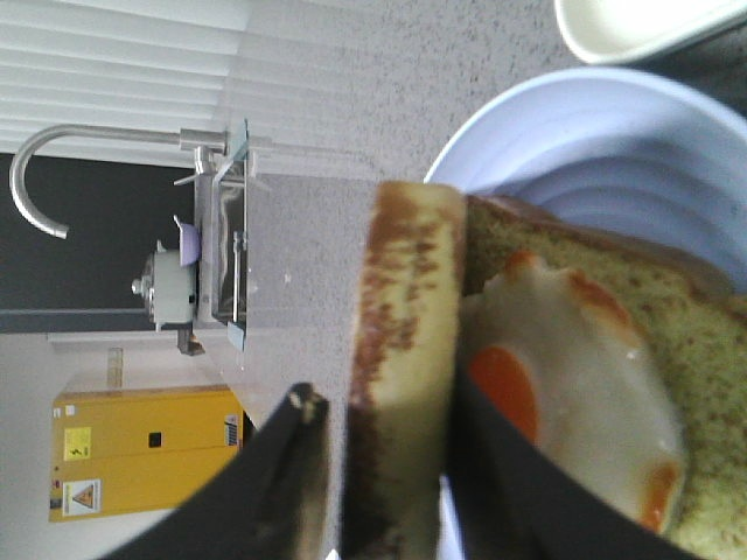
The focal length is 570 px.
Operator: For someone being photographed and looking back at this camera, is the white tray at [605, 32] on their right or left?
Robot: Left
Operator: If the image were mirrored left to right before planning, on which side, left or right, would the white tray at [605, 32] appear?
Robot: Left
